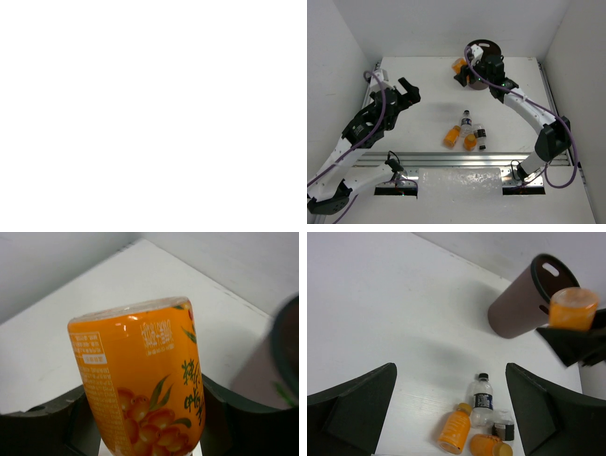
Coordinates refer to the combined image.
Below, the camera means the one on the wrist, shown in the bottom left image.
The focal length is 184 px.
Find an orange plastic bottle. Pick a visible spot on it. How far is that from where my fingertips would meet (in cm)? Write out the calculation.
Where the fingertips would meet: pixel (149, 374), depth: about 14.9 cm
Orange plastic bottle: pixel (140, 372), depth: about 7.3 cm
Forward = object depth - fingertip depth = 7.3 - 14.9 = -7.6 cm
Right of the fingertips: about -0.3 cm
Down from the fingertips: about -1.3 cm
Straight-line distance = sqrt(forward^2 + right^2 + down^2) = sqrt((-7.6)^2 + (-0.3)^2 + (-1.3)^2) = 7.7 cm
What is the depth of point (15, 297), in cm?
65.5
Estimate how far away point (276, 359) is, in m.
0.206
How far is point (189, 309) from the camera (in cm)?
8.1
